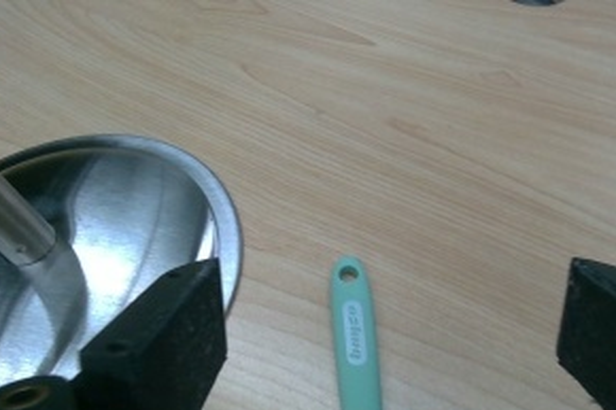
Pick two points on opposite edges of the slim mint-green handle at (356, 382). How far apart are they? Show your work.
Physical size ≈ 1.4 cm
Edges: (338, 384), (378, 381)
Apparent size = sqrt((378 - 338)^2 + (384 - 381)^2) = 40 px
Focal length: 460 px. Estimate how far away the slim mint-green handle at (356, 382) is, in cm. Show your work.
Depth = focal length * physical size / apparent size = 460 * 1.4 / 40 = 16.1 cm
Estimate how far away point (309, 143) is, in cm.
22.1
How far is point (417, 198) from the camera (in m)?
0.203
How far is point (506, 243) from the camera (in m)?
0.191
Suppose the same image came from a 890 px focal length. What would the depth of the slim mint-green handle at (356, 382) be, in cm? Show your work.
Depth = focal length * physical size / apparent size = 890 * 1.4 / 40 = 31.1 cm
